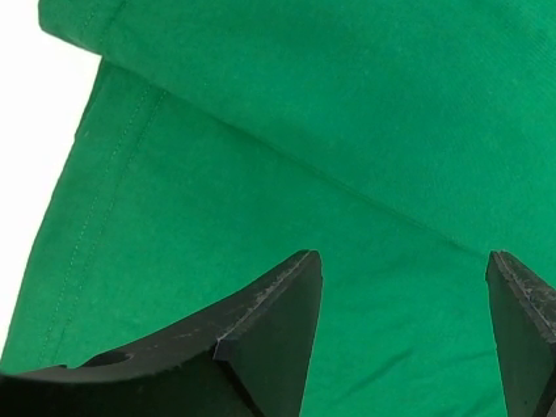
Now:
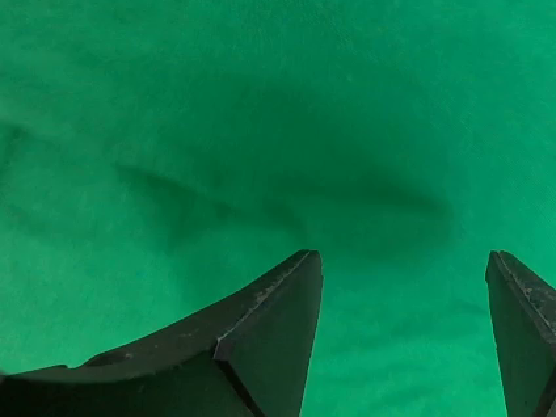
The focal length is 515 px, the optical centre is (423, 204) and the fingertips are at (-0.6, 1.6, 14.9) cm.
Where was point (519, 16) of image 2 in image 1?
[470, 35]
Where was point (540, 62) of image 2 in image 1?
[485, 66]
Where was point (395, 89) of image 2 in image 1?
[394, 80]
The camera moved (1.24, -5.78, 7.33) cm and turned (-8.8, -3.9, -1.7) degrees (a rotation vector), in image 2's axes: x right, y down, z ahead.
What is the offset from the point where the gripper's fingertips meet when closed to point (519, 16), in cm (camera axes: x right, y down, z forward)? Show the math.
Match in image 1: (470, 35)
Lens distortion: small
With the camera's turn undone = (470, 35) rotated by (8.8, 3.9, 1.7) degrees = (517, -58)
Parallax in y = -58 − 16 = -74 px
Pixels from centre = -58 − 204 = -262 px
Depth = (focal length × move down − pixels from centre × move ahead) / parallax = (515 × (-5.78) − (-262) × 7.33) / (-74) = (-2976.7 − (-1920.46)) / (-74) = -1056.24 / (-74) = 14.3 cm
Right of the camera = (x − centre x) × depth / focal length = (519 − 423) × 14.3 / 515 = 2.7 cm
Down from the camera = (y − centre y) × depth / focal length = (16 − 204) × 14.3 / 515 = -5.2 cm
From the fingertips = (right, down, depth) − fingertips = (2.7, -5.2, 14.3) − (-0.6, 1.6, 14.9) = (3.3, -6.8, -0.6) cm
Between the fingers? no
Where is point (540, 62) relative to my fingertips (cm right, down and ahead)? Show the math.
Match in image 1: (485, 66)
Lens distortion: small
With the camera's turn undone = (485, 66) rotated by (8.8, 3.9, 1.7) degrees = (531, -23)
Parallax in y = -23 − 62 = -85 px
Pixels from centre = -23 − 204 = -227 px
Depth = (focal length × move down − pixels from centre × move ahead) / parallax = (515 × (-5.78) − (-227) × 7.33) / (-85) = (-2976.7 − (-1663.91)) / (-85) = -1312.79 / (-85) = 15.4 cm
Right of the camera = (x − centre x) × depth / focal length = (540 − 423) × 15.4 / 515 = 3.5 cm
Down from the camera = (y − centre y) × depth / focal length = (62 − 204) × 15.4 / 515 = -4.2 cm
From the fingertips = (right, down, depth) − fingertips = (3.5, -4.2, 15.4) − (-0.6, 1.6, 14.9) = (4.1, -5.8, 0.5) cm
Between the fingers? no
